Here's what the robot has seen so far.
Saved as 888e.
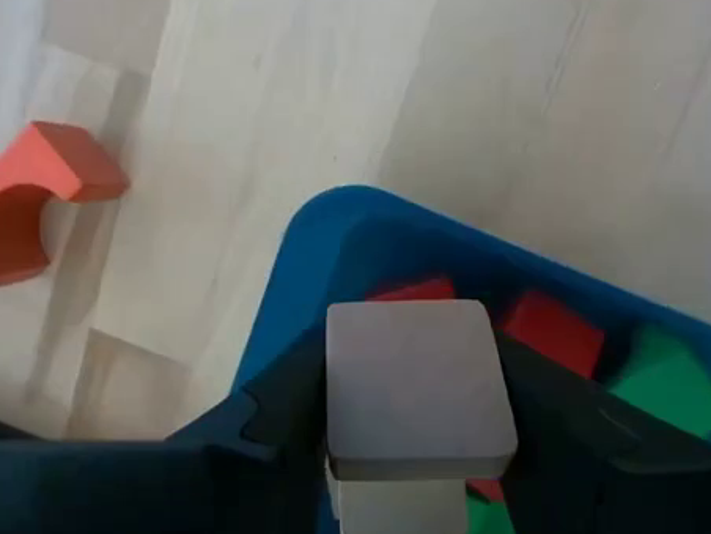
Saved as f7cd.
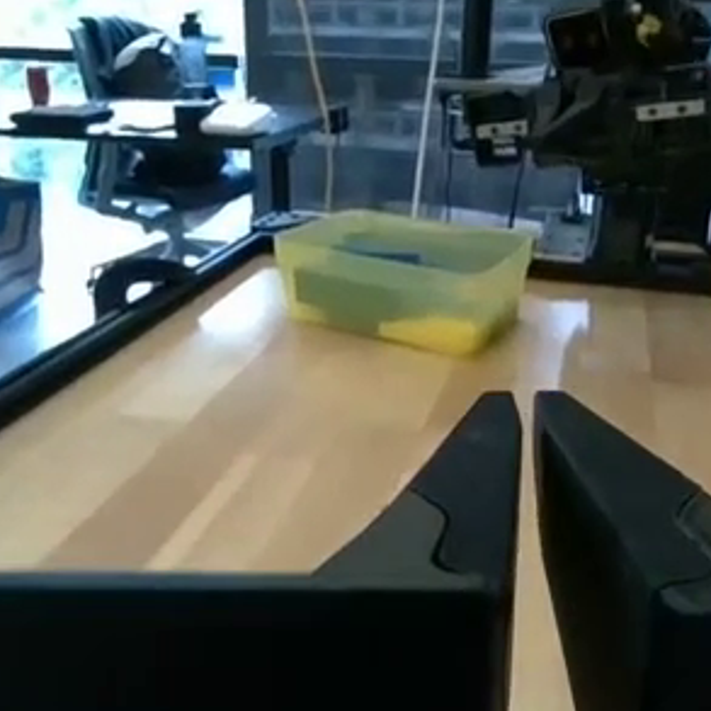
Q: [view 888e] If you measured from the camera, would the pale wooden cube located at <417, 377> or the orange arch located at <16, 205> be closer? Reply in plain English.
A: Between the orange arch located at <16, 205> and the pale wooden cube located at <417, 377>, the nearer to the camera turns out to be the pale wooden cube.
